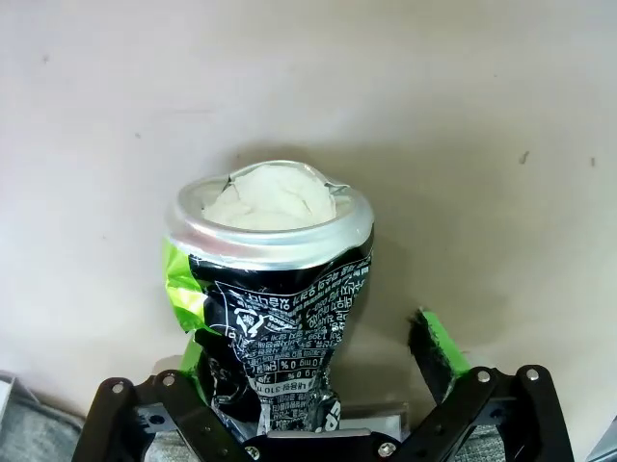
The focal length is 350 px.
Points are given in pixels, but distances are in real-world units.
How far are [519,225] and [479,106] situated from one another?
4.9 cm

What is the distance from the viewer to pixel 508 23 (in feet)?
0.292

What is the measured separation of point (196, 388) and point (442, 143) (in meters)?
0.113

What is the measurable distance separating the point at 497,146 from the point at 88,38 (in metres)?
0.164

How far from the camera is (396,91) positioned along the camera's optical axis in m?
0.106

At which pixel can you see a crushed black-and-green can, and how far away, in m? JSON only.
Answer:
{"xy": [275, 290], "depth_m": 0.090}

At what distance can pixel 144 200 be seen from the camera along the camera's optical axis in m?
0.135

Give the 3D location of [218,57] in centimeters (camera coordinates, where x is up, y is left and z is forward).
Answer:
(6.2, 3.1, 10.7)

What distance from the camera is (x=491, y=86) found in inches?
3.94

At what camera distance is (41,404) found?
23.9 centimetres

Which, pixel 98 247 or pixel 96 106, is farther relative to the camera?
pixel 98 247

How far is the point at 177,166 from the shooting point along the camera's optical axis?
0.127 metres

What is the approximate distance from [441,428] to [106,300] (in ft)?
0.547

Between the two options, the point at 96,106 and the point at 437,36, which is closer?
the point at 437,36

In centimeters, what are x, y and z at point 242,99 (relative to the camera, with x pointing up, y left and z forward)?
(4.8, 2.3, 11.3)

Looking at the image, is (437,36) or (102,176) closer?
(437,36)

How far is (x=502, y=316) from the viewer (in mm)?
139

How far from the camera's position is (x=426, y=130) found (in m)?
0.110
